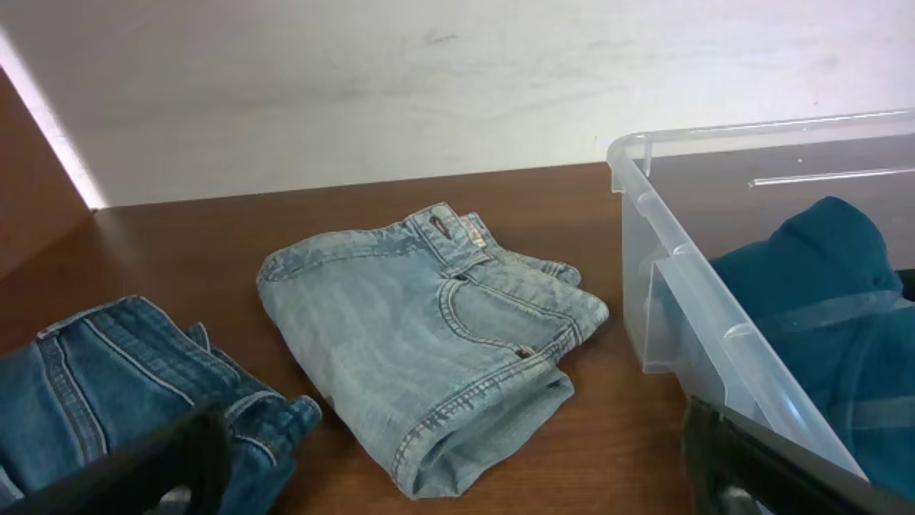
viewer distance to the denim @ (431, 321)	334mm
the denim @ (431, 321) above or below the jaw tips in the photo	above
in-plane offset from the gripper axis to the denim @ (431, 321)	20mm left, 115mm down
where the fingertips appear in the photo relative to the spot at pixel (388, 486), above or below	above
